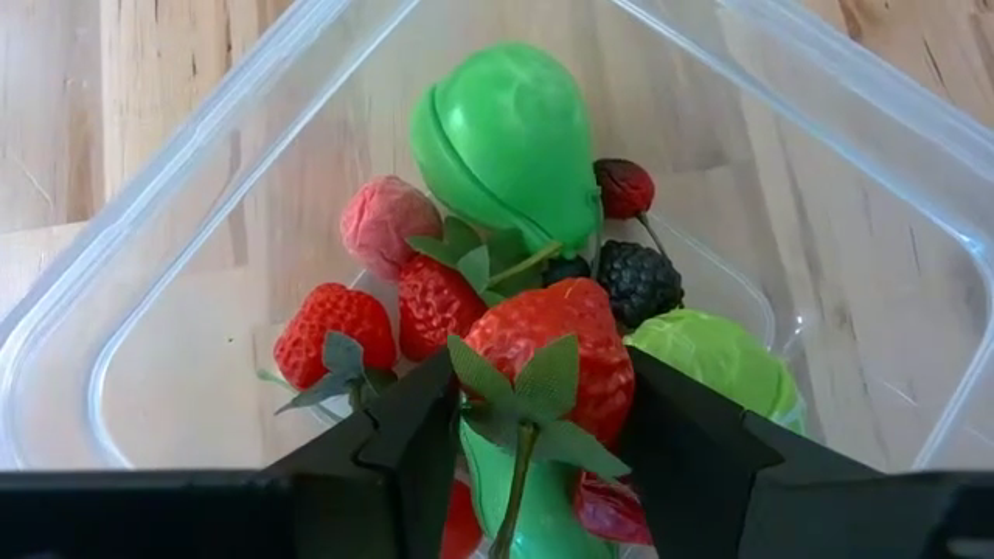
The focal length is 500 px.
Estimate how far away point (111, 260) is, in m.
0.17
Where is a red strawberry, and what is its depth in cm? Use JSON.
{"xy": [339, 309], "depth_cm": 13.2}
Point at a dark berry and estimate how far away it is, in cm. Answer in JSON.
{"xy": [640, 278], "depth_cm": 13.6}
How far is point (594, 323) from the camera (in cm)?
8.9
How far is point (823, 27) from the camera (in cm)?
17.8
